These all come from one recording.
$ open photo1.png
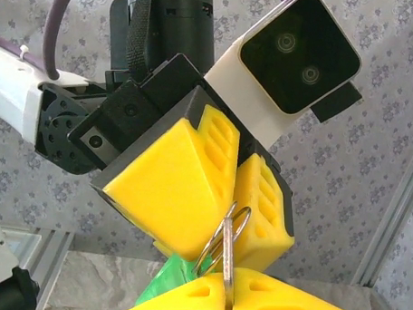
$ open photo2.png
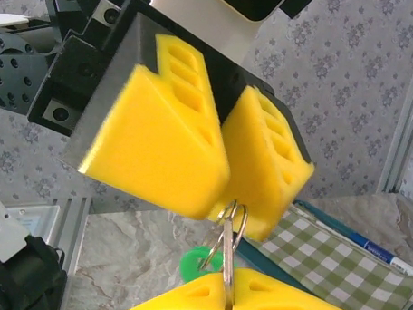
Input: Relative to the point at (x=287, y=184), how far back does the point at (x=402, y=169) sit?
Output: 745 mm
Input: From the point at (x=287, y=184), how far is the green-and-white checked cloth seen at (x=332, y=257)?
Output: 592 mm
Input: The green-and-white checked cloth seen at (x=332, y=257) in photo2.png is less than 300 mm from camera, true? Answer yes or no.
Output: no
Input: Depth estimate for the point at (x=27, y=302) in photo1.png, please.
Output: 448 mm
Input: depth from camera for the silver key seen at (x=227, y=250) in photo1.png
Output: 81 mm
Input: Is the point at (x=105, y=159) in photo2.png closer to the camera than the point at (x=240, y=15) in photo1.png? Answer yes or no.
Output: yes
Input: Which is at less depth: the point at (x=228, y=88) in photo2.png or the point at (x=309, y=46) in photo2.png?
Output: the point at (x=228, y=88) in photo2.png
